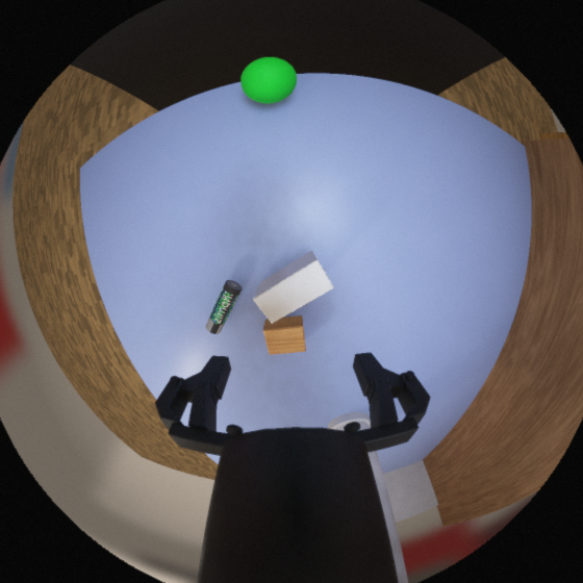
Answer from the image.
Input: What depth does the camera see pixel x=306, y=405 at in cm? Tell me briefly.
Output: I'd estimate 31.2 centimeters.
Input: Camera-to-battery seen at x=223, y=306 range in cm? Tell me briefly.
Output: 21.6 centimeters or so.
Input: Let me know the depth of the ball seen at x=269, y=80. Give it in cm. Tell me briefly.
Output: Maybe 10.3 centimeters.
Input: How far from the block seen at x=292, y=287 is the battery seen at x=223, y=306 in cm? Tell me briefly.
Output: roughly 9.0 centimeters
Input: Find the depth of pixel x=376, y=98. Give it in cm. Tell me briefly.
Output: That's 13.9 centimeters.
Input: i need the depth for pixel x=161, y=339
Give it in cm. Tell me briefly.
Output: Somewhere near 26.3 centimeters.
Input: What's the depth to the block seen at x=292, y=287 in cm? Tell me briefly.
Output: I'd estimate 17.7 centimeters.
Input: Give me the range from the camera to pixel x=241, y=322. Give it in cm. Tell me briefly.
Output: 24.7 centimeters from the camera.
